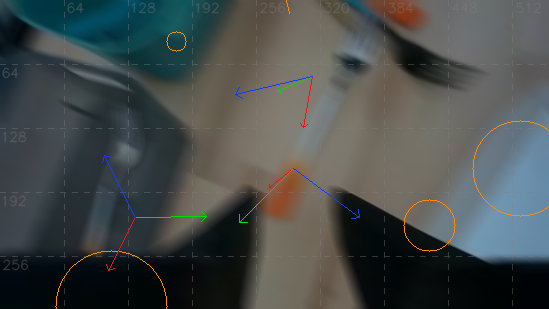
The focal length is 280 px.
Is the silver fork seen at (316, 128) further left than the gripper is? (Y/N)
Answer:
N
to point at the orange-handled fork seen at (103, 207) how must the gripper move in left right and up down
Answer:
Left 17.0 centimetres, down 7.4 centimetres
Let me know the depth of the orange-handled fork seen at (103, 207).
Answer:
25.3 centimetres
